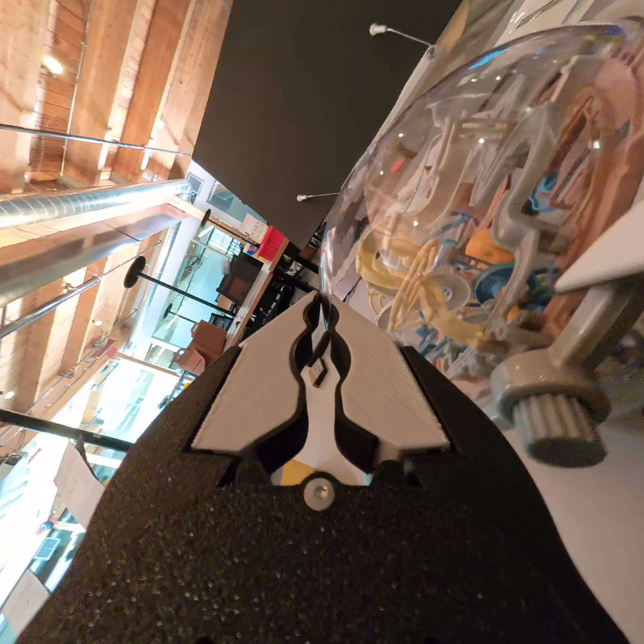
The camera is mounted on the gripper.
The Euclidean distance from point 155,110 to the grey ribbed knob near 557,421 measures 607.0 cm.
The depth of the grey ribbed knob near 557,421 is 7.2 cm.
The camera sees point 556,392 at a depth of 7.5 cm.
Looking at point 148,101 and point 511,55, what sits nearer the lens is point 511,55.
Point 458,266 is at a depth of 11.4 cm.
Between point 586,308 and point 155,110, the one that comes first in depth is point 586,308.
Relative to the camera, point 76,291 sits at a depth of 429.5 cm.
